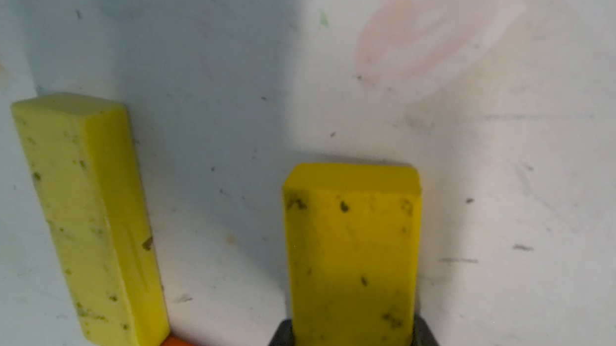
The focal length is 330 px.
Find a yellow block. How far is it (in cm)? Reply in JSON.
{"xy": [75, 135], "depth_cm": 9.1}
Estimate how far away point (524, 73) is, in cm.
6.5
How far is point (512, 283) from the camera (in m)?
0.082
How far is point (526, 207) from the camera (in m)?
0.074
